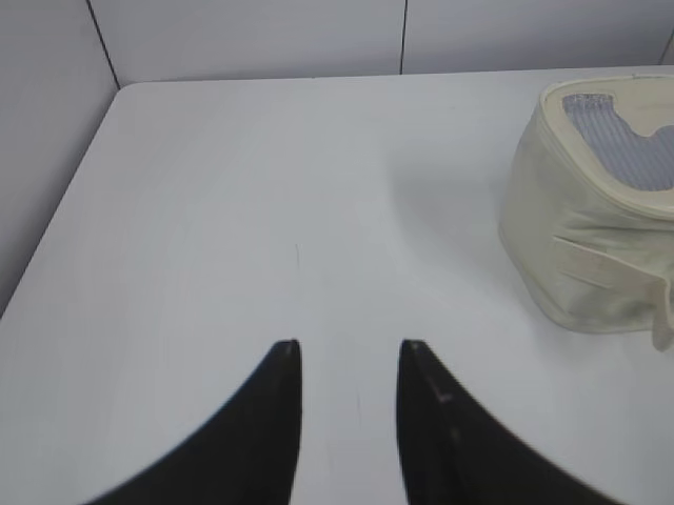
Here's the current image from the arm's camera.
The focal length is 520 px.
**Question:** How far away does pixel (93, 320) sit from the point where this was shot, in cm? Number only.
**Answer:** 43.2

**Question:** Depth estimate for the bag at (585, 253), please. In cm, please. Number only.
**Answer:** 35.6

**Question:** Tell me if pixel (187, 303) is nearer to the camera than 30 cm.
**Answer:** No.

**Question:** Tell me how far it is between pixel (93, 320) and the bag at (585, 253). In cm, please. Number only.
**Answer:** 38.3

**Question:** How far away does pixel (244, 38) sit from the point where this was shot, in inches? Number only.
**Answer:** 26.5

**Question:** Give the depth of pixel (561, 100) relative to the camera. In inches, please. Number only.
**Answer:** 15.2

